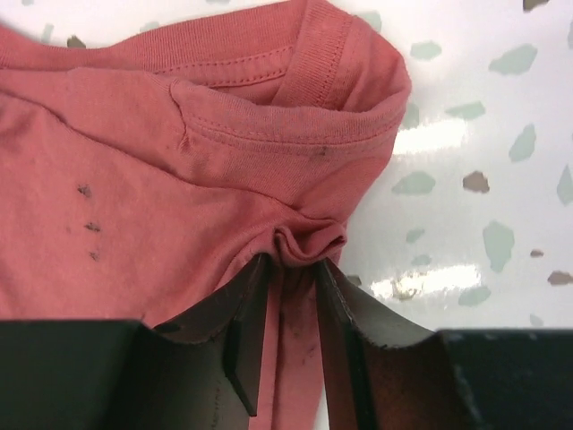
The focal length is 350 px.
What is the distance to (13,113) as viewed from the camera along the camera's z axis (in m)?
0.146

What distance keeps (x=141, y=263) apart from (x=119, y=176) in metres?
0.039

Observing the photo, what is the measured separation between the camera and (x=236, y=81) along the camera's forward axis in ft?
0.460

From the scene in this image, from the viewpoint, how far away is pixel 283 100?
0.139 m

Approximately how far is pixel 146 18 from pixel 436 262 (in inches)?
6.17

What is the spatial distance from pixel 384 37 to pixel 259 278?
0.103 m

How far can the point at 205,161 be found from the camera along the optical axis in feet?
0.467

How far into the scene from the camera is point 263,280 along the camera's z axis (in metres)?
0.125

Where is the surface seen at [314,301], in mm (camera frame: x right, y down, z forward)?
(9, 35, 153)

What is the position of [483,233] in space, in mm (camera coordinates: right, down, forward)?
(80, 5, 147)

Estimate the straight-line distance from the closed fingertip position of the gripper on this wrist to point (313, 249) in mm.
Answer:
14

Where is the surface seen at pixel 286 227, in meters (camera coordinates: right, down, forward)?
(-0.003, 0.003, 0.141)

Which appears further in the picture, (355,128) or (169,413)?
(355,128)

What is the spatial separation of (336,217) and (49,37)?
0.460 feet

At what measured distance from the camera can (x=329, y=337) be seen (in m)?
0.095

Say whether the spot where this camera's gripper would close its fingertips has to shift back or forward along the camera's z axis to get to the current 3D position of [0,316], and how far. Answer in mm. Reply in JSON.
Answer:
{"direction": "forward", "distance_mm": 19}

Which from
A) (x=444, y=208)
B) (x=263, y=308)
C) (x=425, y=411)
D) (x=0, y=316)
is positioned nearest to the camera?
(x=425, y=411)

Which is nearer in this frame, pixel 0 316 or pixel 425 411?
pixel 425 411

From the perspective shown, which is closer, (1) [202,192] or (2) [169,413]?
(2) [169,413]

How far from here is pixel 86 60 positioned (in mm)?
143

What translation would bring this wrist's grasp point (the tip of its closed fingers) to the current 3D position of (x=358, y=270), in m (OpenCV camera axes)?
(0.030, 0.004, 0.005)

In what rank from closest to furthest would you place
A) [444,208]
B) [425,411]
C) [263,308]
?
[425,411] → [263,308] → [444,208]

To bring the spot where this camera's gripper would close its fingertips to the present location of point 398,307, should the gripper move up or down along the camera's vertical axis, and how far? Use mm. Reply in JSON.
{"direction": "down", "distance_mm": 21}

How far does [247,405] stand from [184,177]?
3.67 inches

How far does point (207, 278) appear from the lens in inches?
5.97

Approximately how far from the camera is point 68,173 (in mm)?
151

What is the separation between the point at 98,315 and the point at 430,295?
153mm
